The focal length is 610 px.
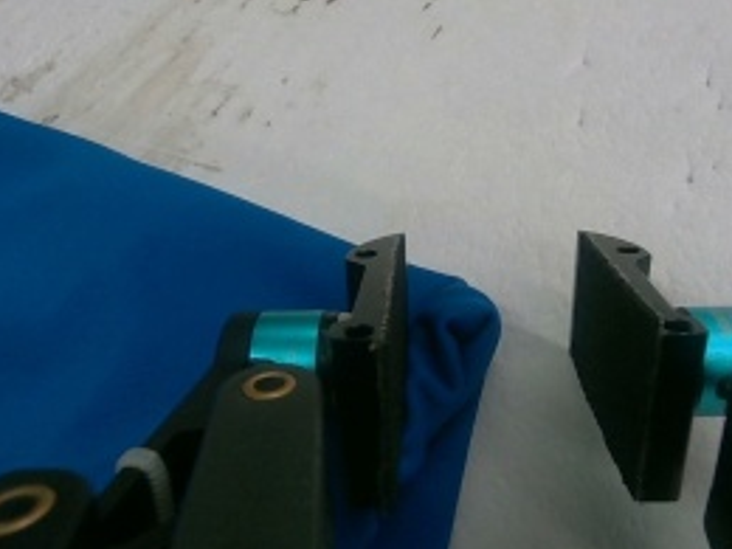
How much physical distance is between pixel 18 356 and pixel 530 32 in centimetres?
14.2

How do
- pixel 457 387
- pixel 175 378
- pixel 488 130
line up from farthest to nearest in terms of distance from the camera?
pixel 488 130
pixel 175 378
pixel 457 387

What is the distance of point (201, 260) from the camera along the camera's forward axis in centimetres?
13.3

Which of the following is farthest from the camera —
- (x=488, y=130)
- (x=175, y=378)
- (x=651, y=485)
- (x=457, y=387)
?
(x=488, y=130)

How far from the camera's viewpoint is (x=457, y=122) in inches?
5.73

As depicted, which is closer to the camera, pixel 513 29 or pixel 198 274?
pixel 198 274

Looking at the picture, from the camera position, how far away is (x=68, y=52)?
8.87 inches

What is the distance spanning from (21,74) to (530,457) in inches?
8.63

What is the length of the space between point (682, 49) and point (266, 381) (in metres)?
0.122

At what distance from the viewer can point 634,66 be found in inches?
5.37

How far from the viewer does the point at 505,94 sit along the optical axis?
14.5 centimetres

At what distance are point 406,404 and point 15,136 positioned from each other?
158mm

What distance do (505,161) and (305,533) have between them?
104 mm

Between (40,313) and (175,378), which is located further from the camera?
(40,313)

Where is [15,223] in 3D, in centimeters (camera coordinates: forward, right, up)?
(17.4, -9.3, 1.3)

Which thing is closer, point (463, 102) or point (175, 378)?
point (175, 378)

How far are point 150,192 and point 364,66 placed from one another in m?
0.065

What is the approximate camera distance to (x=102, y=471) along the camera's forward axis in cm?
11.1

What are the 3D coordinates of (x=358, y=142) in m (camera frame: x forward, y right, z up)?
(0.153, -0.001, 0.033)

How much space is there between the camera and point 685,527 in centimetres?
8.7

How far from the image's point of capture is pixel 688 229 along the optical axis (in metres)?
0.111

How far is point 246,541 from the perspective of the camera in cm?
4.9

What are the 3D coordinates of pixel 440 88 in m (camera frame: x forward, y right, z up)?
(0.153, 0.019, 0.046)
